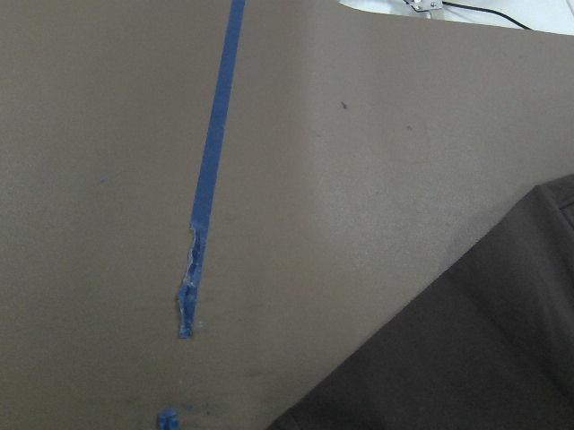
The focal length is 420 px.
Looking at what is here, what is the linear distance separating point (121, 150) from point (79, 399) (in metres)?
0.133

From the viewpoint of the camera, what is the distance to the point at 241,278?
207 mm

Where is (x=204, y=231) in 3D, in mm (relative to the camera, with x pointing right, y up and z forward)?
(-44, -7, 219)

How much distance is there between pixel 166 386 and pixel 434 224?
16.0cm

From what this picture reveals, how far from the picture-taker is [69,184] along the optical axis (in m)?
0.226

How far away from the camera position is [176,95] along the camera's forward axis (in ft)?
0.868

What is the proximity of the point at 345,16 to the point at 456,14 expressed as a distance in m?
0.269

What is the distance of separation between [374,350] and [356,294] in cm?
2.8

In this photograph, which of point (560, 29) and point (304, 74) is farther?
point (560, 29)

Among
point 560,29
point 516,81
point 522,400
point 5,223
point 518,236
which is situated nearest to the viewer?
point 522,400

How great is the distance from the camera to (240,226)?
0.222m

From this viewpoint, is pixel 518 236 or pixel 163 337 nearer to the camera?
pixel 163 337

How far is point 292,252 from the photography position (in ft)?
0.711

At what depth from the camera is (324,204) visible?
0.233 metres

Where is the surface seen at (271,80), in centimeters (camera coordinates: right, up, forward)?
(-1.1, 9.2, 27.8)

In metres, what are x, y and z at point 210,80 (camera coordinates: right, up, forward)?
(-0.051, 0.090, 0.274)

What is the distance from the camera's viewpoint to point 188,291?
20.2cm

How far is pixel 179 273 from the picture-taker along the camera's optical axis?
8.11 inches

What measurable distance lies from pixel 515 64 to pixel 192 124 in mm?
240

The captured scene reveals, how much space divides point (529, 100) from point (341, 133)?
14.1cm

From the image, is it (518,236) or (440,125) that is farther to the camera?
(440,125)

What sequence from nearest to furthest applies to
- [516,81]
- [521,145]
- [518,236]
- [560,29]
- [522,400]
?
[522,400]
[518,236]
[521,145]
[516,81]
[560,29]

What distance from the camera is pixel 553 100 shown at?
0.957 ft
